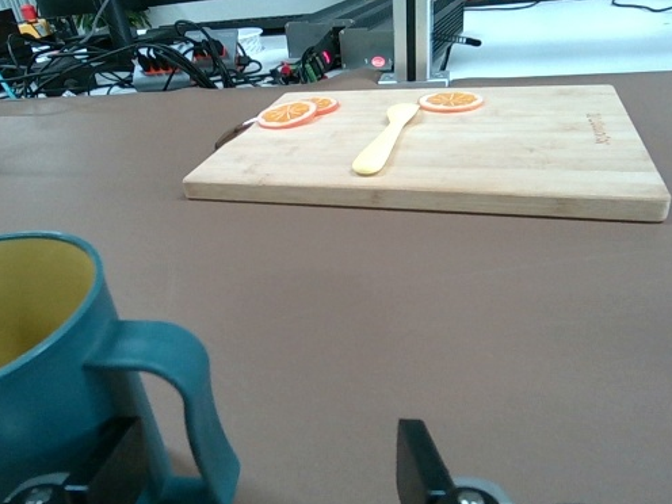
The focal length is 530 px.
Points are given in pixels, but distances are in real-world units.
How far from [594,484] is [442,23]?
681mm

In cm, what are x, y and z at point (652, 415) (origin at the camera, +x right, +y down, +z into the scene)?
(12.2, 6.3, 20.9)

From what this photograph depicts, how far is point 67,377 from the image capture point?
125 millimetres

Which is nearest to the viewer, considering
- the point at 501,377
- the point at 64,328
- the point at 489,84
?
the point at 64,328

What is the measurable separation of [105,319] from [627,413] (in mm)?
195

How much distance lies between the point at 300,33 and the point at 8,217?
0.557 meters

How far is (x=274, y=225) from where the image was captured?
36.4cm

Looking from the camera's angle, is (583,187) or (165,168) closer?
(583,187)

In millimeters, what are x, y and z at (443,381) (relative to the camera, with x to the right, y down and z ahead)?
(46, 56, 231)

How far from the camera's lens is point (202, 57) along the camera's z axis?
77.5cm

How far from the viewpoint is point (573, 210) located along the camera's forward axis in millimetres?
335

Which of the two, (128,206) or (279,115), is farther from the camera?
(279,115)

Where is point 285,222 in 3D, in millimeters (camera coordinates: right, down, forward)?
(-36, -20, 367)

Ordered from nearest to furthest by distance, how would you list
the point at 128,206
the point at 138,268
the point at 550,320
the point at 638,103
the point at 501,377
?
the point at 501,377 → the point at 550,320 → the point at 138,268 → the point at 128,206 → the point at 638,103

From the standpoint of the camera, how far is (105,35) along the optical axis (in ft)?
3.155

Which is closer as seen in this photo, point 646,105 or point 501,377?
point 501,377

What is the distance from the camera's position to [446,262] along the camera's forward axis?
309 millimetres

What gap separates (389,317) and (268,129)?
280 millimetres

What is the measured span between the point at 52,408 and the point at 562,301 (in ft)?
0.775

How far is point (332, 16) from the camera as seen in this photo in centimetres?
82.8

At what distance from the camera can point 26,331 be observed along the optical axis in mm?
182

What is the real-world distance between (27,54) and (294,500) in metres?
1.008

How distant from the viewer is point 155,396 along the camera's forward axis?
234 millimetres
